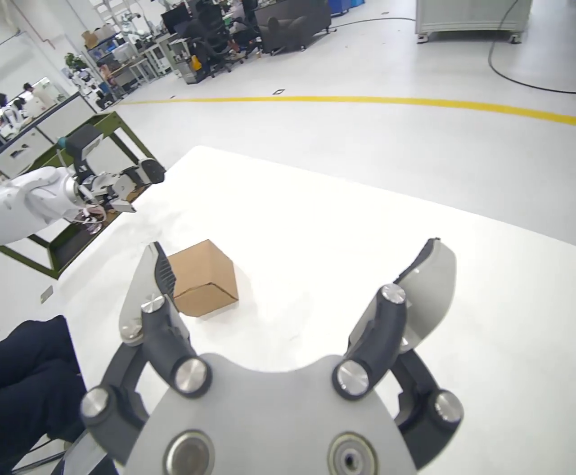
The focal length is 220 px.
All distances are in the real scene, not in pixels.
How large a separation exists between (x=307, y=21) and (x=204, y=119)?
1.817 m

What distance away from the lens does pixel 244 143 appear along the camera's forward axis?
1912 millimetres

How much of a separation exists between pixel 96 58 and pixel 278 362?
6.439 metres

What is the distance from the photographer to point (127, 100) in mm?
4255

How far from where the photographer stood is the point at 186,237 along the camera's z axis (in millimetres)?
487

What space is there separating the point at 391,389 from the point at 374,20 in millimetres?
4652

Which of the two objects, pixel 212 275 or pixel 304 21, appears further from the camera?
pixel 304 21

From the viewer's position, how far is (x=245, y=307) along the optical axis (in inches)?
13.49

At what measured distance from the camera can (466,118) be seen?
4.249 ft

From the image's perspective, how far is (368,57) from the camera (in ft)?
7.503

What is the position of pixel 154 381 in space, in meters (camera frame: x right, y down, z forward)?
(-0.198, 0.249, 0.316)

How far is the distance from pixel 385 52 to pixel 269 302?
304.0 centimetres

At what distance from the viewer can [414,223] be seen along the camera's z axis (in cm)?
33.0

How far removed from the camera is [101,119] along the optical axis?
2.740 ft

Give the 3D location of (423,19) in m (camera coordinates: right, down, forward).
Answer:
(1.497, -2.126, 2.018)

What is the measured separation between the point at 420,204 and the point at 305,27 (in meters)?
3.368

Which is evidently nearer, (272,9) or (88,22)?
(272,9)

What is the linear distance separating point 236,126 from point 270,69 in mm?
1361

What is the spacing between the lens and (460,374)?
0.208 metres

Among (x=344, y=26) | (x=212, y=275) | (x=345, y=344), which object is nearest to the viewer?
(x=345, y=344)

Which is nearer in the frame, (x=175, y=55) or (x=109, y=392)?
(x=109, y=392)

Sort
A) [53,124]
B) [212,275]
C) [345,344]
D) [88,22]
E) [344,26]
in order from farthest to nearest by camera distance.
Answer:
[88,22], [344,26], [53,124], [212,275], [345,344]

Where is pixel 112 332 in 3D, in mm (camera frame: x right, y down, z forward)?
(-331, 215, 397)
